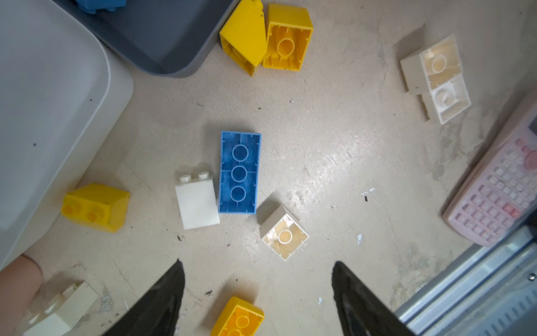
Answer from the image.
In the image, which direction should the white brick @ (x=197, y=203) be nudged to increase its distance from the cream cube @ (x=284, y=232), right or left?
A) right
B) left
B
Trimming the picture strip by strip from its bottom, does the cream cube @ (x=284, y=232) survive longer than the loose blue brick @ (x=238, y=172)?
A) yes
B) no
B
If a horizontal line sweeps up the photo from its bottom edge, which would it touch first, the loose blue brick @ (x=238, y=172) or the cream cube @ (x=284, y=232)?
A) the cream cube
B) the loose blue brick
A
Which piece, left or right, would the cream cube @ (x=284, y=232) land in if the picture were sliced top to bottom at a point between the white brick @ (x=197, y=203) and the cream cube @ (x=284, y=232)?
A) left
B) right
B
